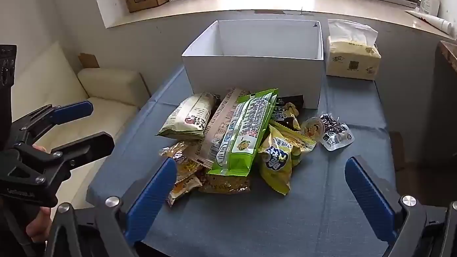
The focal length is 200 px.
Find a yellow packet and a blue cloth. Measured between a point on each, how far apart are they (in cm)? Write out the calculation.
Yellow packet: pixel (274, 150), depth ≈ 28.5 cm
Blue cloth: pixel (311, 240), depth ≈ 22.9 cm
Difference in the image plane ≈ 13.5 cm
Depth difference = 28.5 − 22.9 = 5.6 cm
Straight-line distance = √(difference in the image plane² + depth difference²) = √(13.5² + 5.6²) = 14.6 cm
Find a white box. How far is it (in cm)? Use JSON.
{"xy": [272, 43], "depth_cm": 55.7}
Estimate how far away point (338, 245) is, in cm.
21.6
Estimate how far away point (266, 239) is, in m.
0.239
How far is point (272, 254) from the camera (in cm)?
21.9
